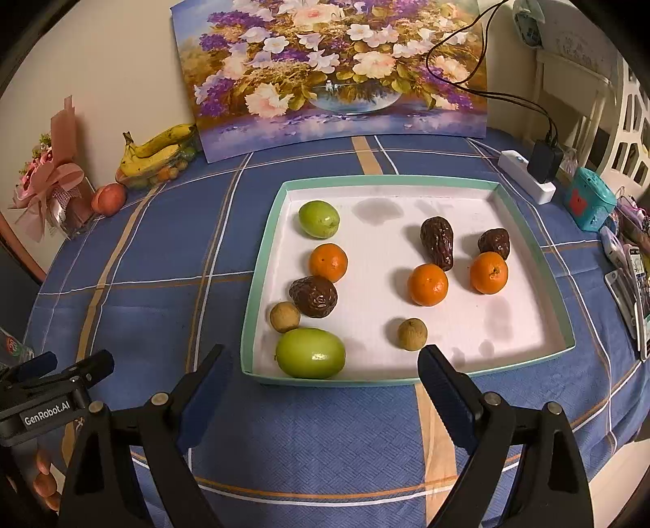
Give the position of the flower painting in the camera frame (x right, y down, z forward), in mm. (-86, -359, 315)
